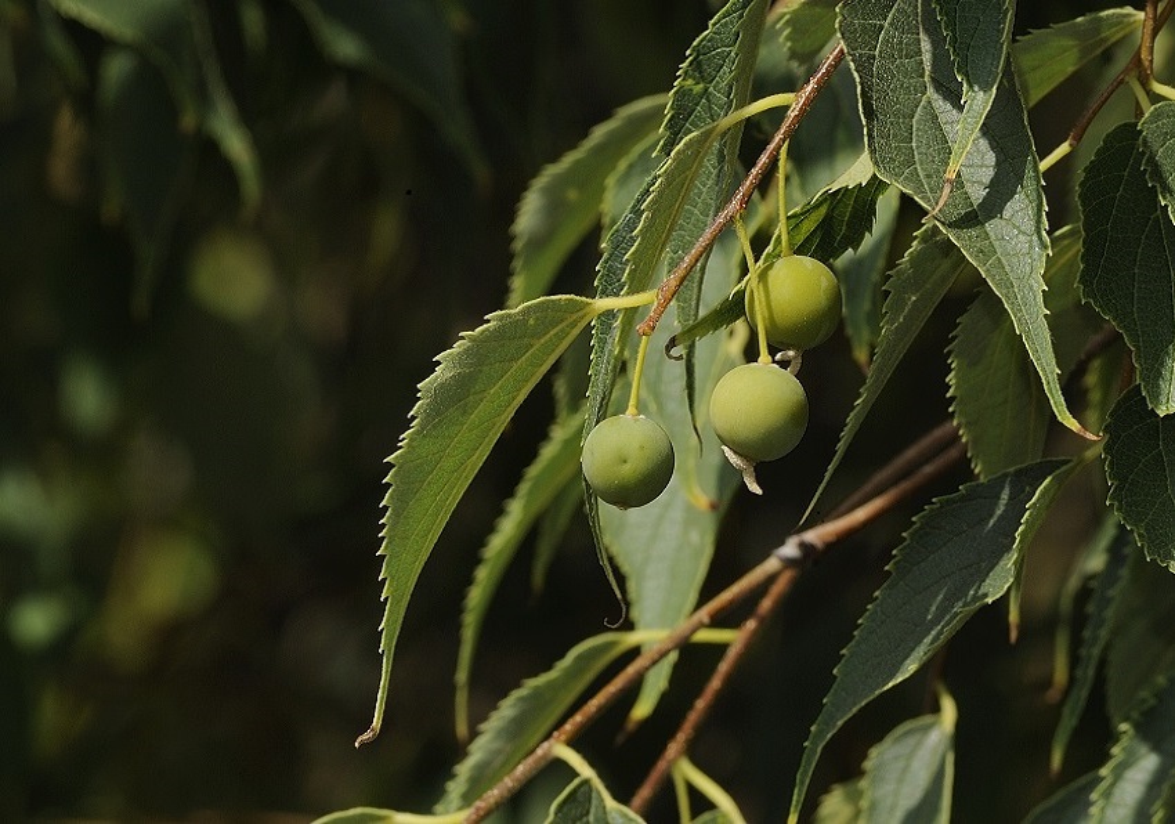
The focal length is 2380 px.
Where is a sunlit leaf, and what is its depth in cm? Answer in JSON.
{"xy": [462, 441], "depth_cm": 23.6}
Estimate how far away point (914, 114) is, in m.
0.23
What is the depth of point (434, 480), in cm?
23.5
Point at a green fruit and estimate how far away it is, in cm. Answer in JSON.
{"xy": [759, 411], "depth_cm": 22.4}
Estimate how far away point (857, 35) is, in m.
0.23
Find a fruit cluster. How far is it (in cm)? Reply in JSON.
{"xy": [734, 398], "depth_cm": 22.6}
